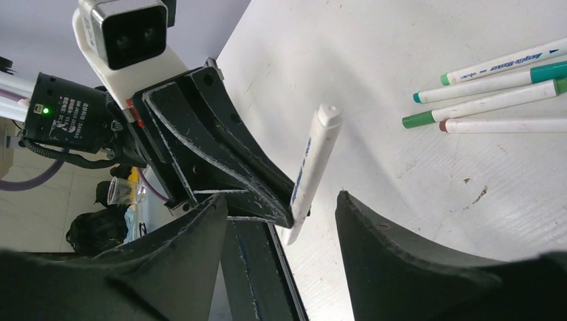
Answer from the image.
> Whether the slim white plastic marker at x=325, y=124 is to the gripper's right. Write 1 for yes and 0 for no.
1
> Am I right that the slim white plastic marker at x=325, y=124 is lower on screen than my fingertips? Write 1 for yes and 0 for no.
0
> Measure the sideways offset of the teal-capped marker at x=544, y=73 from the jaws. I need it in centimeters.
19.7 cm to the right
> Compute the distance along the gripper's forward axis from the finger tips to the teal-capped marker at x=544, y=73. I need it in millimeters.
108 mm
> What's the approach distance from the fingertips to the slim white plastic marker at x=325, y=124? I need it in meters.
0.006 m
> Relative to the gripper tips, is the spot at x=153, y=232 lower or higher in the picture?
lower
